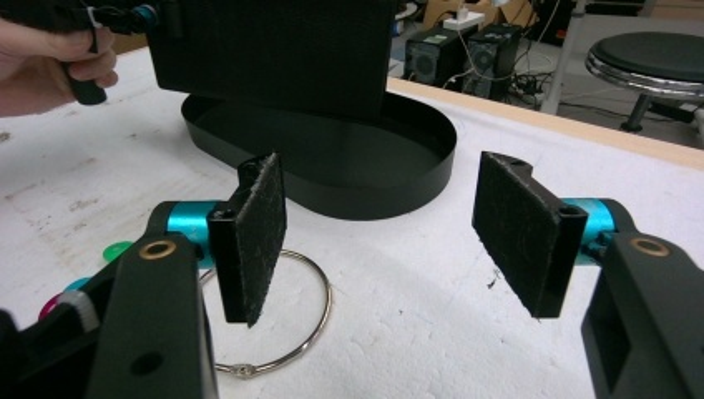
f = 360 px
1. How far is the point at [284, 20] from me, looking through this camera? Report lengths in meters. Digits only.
0.256
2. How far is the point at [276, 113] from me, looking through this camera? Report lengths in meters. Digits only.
0.410
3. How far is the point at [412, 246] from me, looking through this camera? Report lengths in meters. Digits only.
0.245
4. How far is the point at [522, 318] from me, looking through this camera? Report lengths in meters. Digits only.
0.200
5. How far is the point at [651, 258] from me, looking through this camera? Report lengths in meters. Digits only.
0.063
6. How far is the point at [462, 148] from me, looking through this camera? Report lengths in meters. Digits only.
0.335
